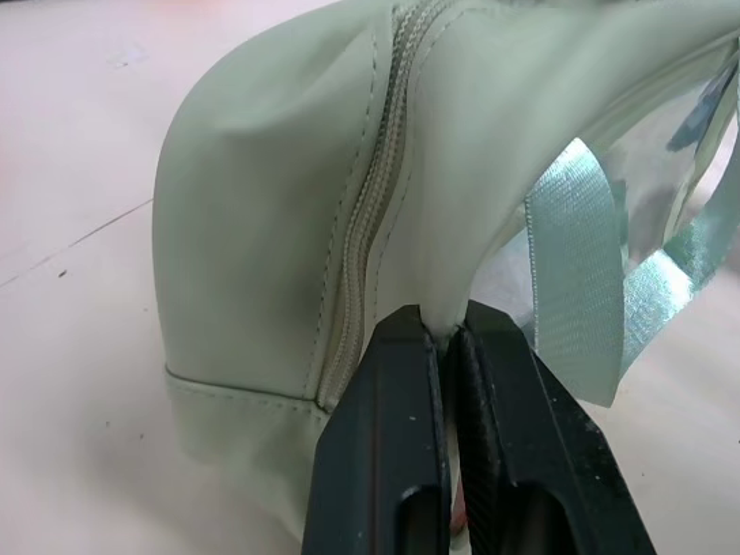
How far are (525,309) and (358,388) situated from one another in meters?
0.061

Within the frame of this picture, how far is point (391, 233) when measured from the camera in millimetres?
106

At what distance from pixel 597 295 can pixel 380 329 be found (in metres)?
0.063

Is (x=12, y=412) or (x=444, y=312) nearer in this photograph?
(x=444, y=312)

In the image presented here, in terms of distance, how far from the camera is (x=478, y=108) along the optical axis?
0.293ft

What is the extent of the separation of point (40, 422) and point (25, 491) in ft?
0.087

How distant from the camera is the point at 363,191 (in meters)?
0.107

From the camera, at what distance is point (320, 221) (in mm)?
112

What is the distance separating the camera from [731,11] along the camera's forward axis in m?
0.118

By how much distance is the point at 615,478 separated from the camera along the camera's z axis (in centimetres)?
5.9

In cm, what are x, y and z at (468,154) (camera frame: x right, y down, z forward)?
(1.6, -2.0, 8.7)

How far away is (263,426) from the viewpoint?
136 mm

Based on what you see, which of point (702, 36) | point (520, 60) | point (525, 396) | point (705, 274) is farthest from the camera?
point (705, 274)

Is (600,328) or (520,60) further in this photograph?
(600,328)

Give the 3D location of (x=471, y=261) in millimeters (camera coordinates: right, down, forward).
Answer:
(16, -2, 83)

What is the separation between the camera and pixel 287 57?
0.109 metres

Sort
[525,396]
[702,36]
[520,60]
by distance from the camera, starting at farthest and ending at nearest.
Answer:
1. [702,36]
2. [520,60]
3. [525,396]

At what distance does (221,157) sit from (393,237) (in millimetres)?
37

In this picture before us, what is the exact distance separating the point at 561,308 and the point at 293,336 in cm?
6.1

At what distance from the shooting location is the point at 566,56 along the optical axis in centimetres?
9.3

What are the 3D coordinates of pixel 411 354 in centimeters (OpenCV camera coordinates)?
(0.6, 1.0, 7.3)

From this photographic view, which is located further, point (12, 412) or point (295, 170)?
point (12, 412)

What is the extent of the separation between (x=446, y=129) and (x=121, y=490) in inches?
6.41
